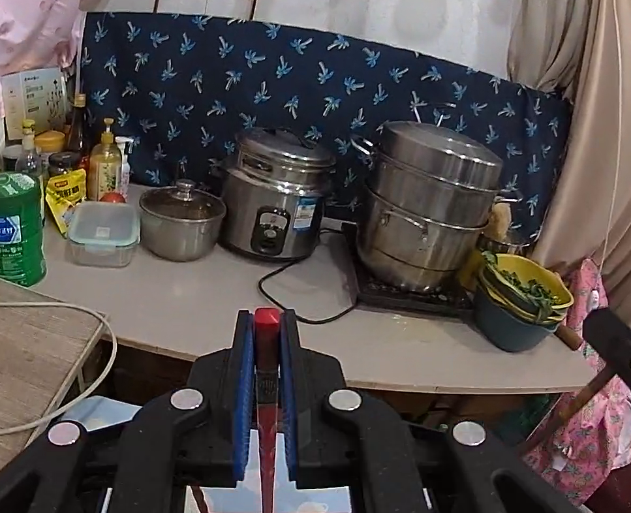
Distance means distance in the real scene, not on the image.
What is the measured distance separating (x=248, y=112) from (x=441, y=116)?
0.53 m

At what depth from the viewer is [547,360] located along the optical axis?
798 mm

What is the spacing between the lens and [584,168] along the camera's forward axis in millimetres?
955

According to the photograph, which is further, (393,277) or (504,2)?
(504,2)

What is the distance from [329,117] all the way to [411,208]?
0.40m

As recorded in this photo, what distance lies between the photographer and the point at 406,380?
2.167ft

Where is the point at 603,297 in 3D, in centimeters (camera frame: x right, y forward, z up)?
(85.5, 96.1, -14.2)

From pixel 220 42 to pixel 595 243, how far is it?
49.19 inches

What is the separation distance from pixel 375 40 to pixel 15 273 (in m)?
1.06

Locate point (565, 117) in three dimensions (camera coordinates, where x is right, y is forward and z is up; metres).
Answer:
(0.784, 1.008, 0.395)

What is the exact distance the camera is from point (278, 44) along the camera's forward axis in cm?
91.0

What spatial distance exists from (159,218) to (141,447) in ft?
2.48

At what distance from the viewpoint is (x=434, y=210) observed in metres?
0.75

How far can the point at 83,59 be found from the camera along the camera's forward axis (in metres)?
0.89

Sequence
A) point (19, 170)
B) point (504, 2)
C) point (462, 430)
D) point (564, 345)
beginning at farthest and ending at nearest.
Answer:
point (504, 2), point (564, 345), point (19, 170), point (462, 430)

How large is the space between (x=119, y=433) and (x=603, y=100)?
1272 millimetres

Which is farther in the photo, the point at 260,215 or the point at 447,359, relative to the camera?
the point at 260,215

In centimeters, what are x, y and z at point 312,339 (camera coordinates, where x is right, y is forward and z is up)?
(-0.4, 70.4, -14.6)

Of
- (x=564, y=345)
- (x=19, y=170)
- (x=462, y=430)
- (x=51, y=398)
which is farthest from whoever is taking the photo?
(x=564, y=345)

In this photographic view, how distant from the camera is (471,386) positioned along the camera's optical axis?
683 millimetres

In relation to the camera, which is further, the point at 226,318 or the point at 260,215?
the point at 260,215

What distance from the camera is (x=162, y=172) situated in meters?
1.10

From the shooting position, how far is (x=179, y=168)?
3.593 ft
